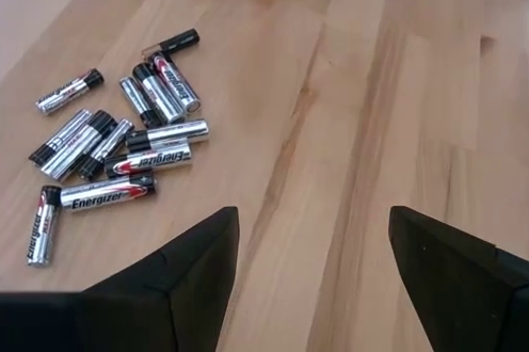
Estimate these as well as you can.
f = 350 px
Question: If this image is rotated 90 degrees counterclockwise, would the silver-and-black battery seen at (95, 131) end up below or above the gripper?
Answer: below

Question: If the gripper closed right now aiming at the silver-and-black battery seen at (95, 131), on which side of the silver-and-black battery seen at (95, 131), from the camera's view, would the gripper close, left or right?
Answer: right

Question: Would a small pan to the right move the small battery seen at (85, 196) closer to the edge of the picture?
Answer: yes

